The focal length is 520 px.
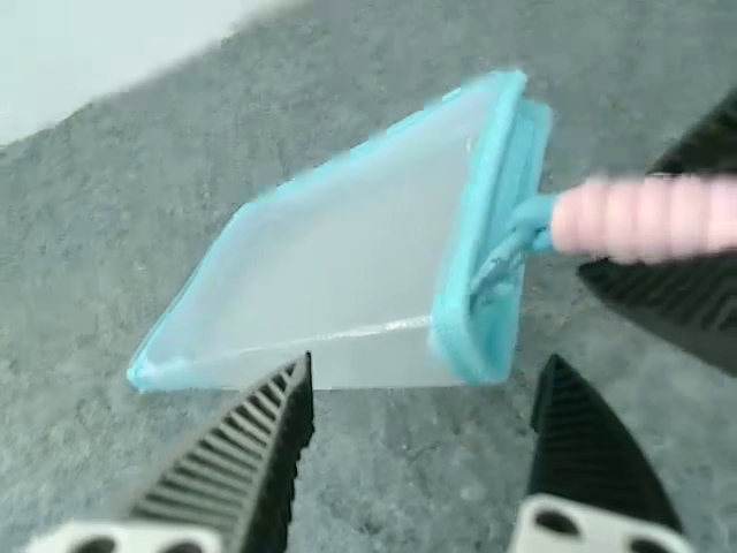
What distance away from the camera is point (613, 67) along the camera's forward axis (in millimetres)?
287

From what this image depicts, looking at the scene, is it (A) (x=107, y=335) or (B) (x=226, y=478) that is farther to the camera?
(A) (x=107, y=335)

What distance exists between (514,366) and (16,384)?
0.28 m

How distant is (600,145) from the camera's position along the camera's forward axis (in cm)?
27.3

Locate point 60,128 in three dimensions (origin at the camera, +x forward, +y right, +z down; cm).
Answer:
(38.2, -22.4, -11.2)

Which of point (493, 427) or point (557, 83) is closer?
point (493, 427)

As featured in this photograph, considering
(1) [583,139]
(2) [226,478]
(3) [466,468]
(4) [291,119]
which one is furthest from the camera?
(4) [291,119]

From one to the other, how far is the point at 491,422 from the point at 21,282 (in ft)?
0.99

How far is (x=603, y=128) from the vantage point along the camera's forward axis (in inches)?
10.86

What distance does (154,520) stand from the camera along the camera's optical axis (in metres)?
0.08

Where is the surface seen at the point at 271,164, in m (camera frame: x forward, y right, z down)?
(0.320, -0.059, -0.072)

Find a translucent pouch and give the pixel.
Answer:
(346, 265)

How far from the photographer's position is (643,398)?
0.747 ft

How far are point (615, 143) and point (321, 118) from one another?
6.61 inches

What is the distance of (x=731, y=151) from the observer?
10.1 cm

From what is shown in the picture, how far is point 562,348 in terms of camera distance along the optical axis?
242 mm

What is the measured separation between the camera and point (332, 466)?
0.814ft

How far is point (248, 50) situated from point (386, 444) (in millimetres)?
277
